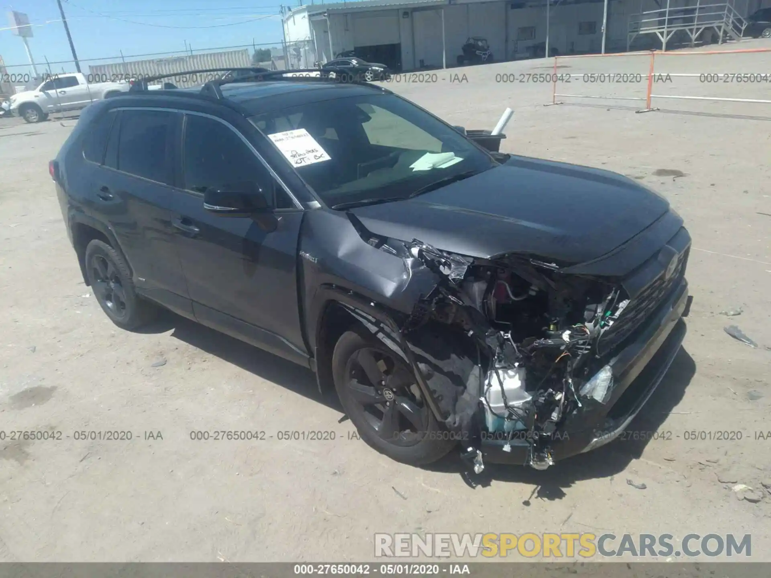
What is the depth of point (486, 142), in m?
5.062
